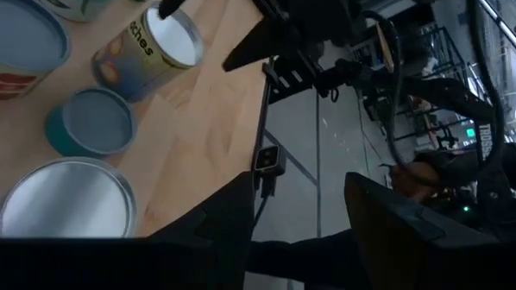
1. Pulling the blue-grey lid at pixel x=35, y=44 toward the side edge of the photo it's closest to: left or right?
Left.
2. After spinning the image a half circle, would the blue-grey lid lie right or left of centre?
Right.
